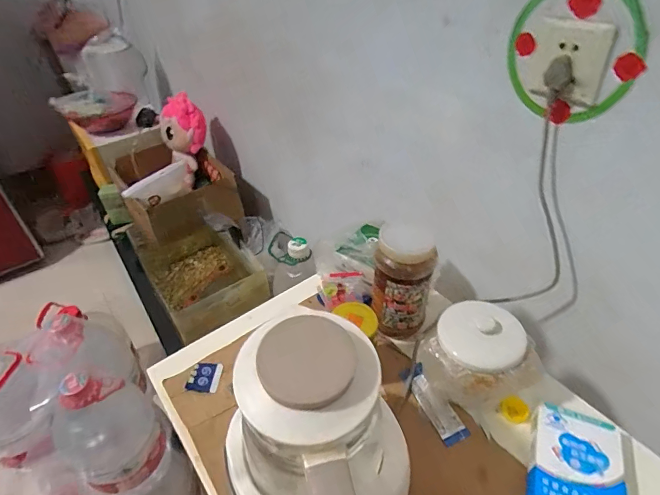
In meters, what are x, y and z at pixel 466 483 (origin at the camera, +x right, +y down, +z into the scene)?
(0.149, 0.258, 0.451)

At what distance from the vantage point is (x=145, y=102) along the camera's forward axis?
5.105ft

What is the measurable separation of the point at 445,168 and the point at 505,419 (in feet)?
2.48

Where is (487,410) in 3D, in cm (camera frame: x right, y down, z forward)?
(19.7, 20.3, 51.5)

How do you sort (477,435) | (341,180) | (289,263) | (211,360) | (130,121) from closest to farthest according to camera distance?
(477,435) < (211,360) < (289,263) < (341,180) < (130,121)

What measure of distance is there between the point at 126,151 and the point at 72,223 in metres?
0.95

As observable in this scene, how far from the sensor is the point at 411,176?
1169 millimetres

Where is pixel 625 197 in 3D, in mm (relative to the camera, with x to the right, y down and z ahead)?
(400, -68, 559)

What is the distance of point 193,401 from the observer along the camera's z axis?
530mm

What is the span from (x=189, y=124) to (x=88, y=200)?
1.07 meters

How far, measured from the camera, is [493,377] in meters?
0.45

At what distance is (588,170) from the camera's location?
0.55 metres

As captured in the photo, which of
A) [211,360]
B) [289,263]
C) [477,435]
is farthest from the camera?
[289,263]

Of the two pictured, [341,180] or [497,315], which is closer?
[497,315]

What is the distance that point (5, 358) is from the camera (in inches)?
31.32

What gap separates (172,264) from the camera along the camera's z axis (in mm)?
1214

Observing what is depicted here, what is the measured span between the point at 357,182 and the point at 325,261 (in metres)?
0.62

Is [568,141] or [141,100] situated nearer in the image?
[568,141]

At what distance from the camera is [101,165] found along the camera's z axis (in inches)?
60.31

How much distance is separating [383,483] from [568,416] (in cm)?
24.3

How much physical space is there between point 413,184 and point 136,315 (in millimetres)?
1535

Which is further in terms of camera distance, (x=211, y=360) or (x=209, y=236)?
(x=209, y=236)

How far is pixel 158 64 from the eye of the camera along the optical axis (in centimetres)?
148.3
